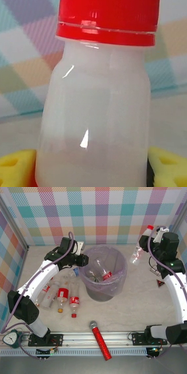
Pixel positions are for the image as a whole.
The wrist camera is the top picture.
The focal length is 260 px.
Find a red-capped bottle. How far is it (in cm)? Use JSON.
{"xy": [99, 102], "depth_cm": 6.8}
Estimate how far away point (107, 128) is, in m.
0.068
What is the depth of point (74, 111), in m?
0.069
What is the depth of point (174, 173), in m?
0.070
